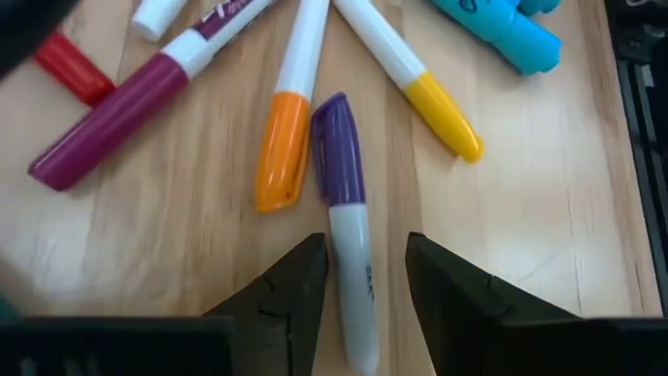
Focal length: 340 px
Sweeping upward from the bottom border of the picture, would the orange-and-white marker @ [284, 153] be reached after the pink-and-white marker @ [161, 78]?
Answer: no
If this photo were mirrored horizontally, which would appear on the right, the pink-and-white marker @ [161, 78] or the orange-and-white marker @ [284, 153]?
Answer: the pink-and-white marker
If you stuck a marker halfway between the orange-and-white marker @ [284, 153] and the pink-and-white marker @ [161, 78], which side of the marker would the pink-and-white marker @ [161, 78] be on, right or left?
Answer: left
